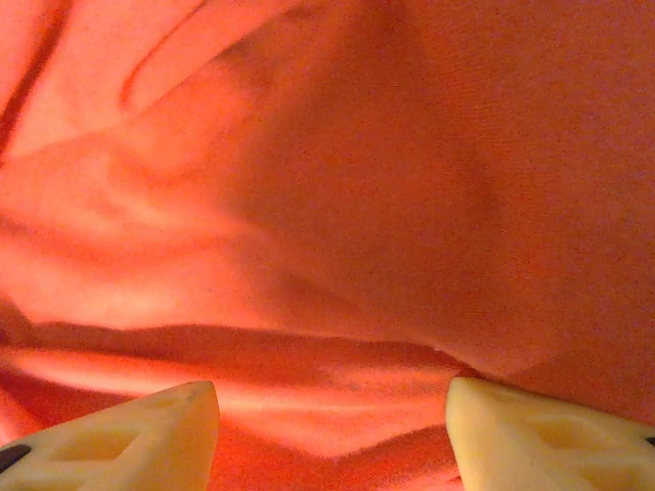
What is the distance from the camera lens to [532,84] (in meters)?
0.076

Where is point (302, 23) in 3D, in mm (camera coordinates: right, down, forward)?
(-7, -52, 93)

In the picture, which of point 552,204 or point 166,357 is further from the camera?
point 166,357

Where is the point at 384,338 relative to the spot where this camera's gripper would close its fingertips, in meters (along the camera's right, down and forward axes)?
(0.012, -0.013, 0.004)

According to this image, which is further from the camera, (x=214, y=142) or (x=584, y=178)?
(x=214, y=142)

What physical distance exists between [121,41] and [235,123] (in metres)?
0.039

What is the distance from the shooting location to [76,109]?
117mm

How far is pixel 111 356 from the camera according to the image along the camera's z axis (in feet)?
0.428

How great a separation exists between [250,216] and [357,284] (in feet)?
0.108

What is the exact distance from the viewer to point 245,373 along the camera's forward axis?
110mm

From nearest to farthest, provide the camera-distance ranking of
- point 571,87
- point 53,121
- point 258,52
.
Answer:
point 571,87, point 258,52, point 53,121

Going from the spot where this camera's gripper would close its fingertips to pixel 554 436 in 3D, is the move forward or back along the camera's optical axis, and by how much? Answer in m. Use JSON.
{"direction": "back", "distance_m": 0.022}

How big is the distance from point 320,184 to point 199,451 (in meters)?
0.064

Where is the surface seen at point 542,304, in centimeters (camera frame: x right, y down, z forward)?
(4.3, 1.2, 8.0)

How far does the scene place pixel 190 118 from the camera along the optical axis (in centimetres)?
10.7

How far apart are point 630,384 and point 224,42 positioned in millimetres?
115

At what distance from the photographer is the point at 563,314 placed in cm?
7.9

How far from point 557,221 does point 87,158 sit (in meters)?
0.130

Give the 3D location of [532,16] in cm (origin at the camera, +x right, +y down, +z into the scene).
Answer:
(3.7, -4.2, 7.3)

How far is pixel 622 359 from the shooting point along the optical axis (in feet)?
0.242

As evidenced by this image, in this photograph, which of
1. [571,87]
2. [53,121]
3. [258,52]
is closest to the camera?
[571,87]

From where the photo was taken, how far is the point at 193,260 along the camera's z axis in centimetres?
11.4

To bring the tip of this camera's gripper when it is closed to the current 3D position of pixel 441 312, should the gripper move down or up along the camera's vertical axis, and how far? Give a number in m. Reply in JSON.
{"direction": "up", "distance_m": 0.021}

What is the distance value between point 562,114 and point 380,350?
6.4 centimetres

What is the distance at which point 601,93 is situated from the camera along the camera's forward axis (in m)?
0.071

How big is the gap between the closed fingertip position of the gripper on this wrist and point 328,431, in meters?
0.021
